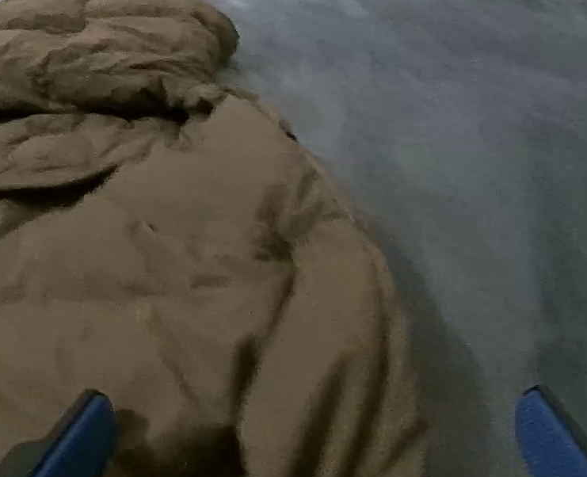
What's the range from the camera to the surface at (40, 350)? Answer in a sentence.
The estimated depth of the surface at (40, 350) from the camera is 129 millimetres.
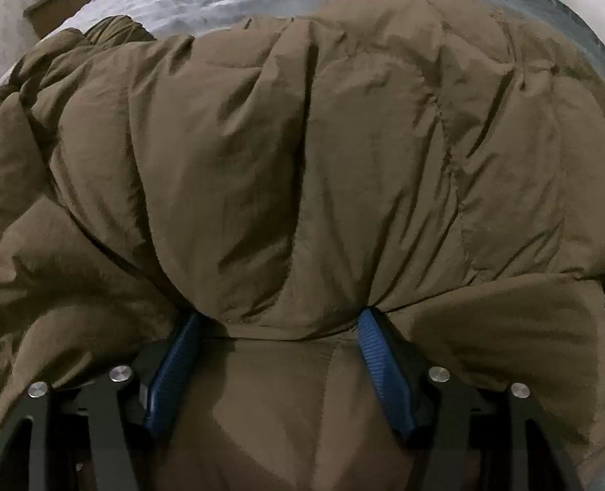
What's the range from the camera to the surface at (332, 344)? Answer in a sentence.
The estimated depth of the surface at (332, 344) from the camera is 115 millimetres.
